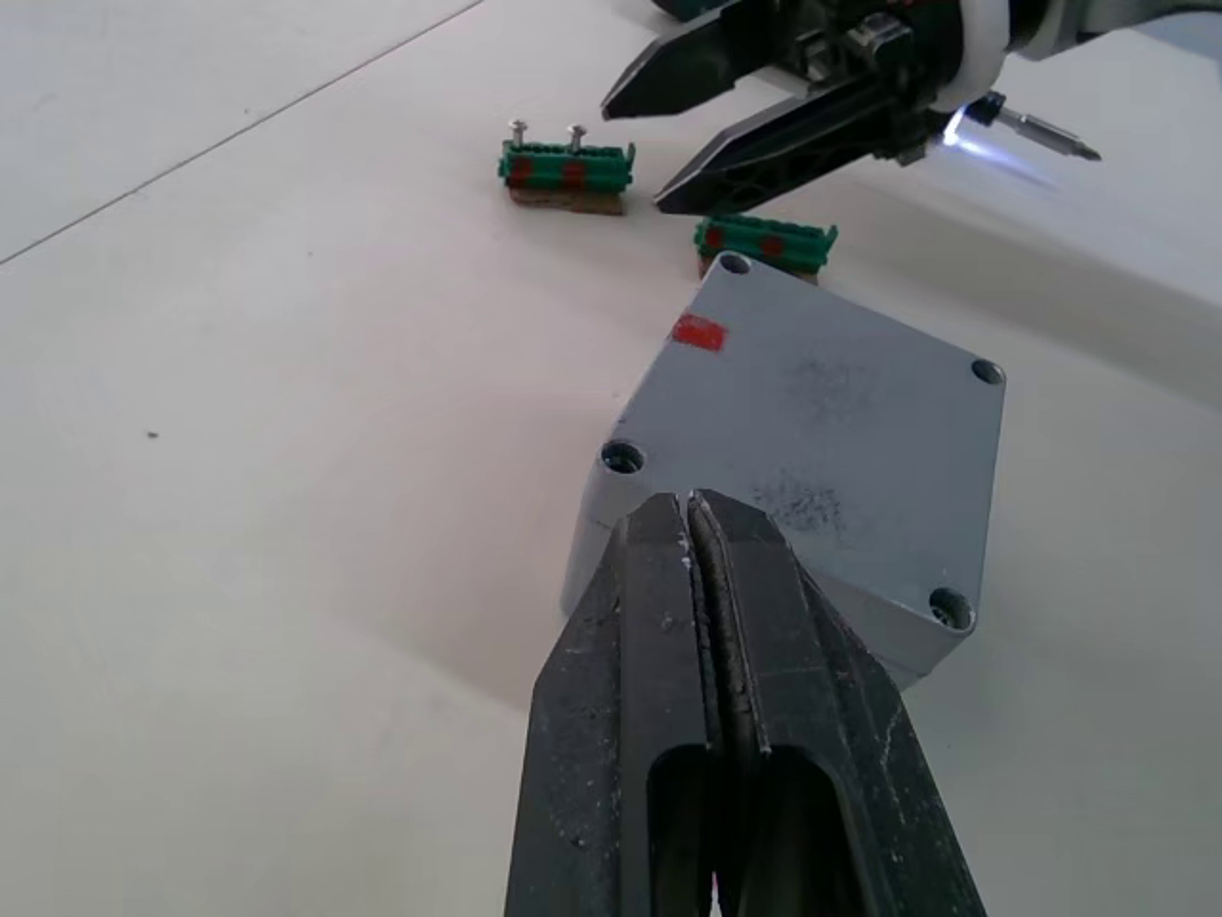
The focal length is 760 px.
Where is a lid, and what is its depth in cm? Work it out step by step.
Position in the image: (841, 411)
Edges: (658, 357), (988, 506)
Apparent size = √((988 - 658)² + (506 - 357)²) = 362 px
Real size ≈ 6.8 cm
Depth = focal length × real size / apparent size = 760 × 6.8 / 362 = 14.3 cm
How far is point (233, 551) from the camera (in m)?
0.157
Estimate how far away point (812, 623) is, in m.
0.068
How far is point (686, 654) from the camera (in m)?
0.065
